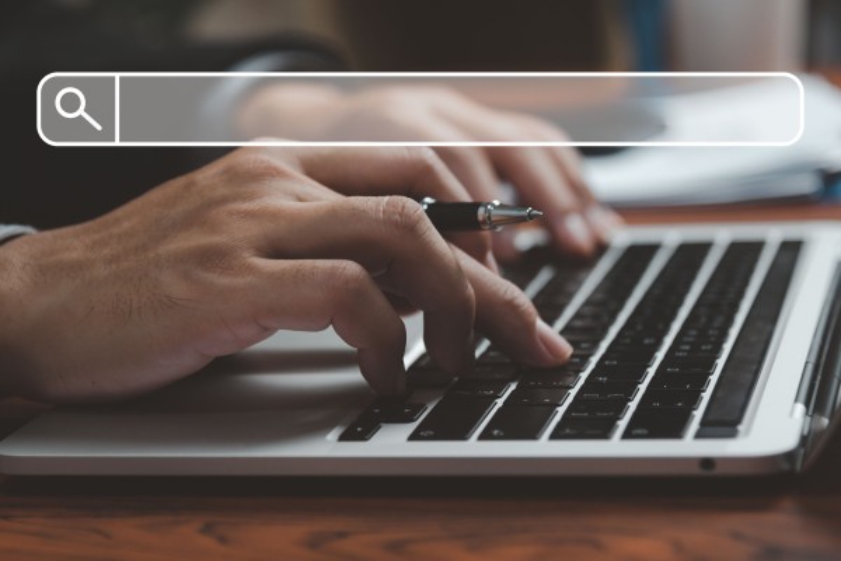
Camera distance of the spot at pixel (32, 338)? Roughly 617 mm.
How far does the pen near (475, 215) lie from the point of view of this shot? Depth: 635 mm.
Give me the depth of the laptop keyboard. Around 628 mm.
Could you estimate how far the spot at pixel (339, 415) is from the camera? It's roughly 589 mm from the lens.
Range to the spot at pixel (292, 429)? Approximately 580 mm.
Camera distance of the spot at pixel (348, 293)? 587 mm or so.
